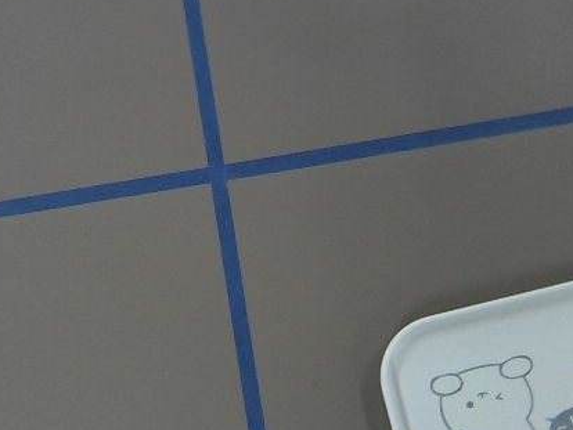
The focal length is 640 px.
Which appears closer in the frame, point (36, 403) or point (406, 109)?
point (36, 403)

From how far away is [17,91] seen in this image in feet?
1.255

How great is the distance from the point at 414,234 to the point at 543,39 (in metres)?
0.144

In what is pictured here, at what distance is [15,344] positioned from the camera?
1.205 feet

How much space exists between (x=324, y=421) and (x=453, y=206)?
148 mm

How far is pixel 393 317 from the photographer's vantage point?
1.265ft

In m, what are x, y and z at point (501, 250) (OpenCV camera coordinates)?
(0.127, 0.021, 0.394)

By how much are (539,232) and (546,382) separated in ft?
0.285

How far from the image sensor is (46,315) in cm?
37.0

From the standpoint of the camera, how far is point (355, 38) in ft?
1.319

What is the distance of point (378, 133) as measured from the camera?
1.302ft

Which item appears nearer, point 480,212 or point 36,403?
point 36,403

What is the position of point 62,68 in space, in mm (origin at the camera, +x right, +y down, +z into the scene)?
(-137, -90, 386)

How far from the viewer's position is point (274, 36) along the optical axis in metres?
0.399

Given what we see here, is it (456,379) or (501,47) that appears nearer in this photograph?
(456,379)

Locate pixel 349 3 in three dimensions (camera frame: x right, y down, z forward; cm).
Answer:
(3.8, -13.0, 40.4)

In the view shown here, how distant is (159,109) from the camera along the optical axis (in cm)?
38.8

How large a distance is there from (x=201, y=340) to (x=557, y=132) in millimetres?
247

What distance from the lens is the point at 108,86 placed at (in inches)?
15.24

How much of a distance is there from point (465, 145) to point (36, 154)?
0.259 metres

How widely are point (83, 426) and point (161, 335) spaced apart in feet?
0.228
